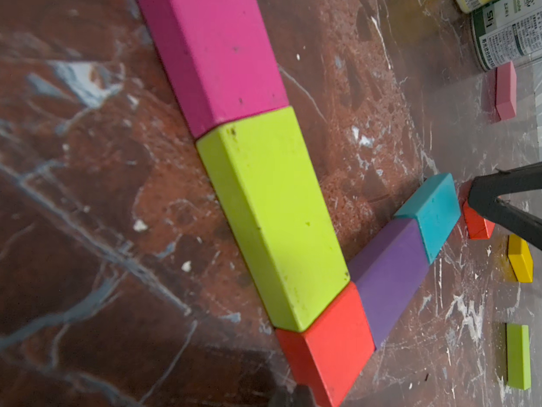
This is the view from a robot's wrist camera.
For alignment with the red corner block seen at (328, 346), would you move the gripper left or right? right
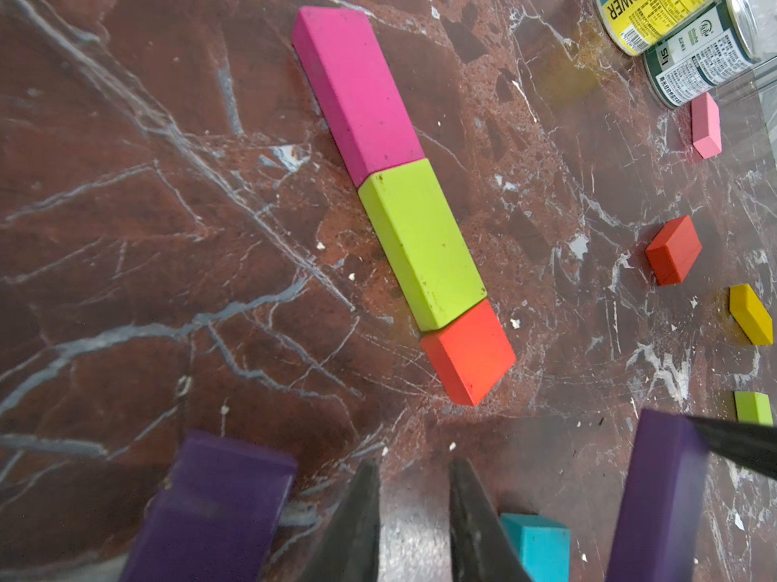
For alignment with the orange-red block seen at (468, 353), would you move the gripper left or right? right
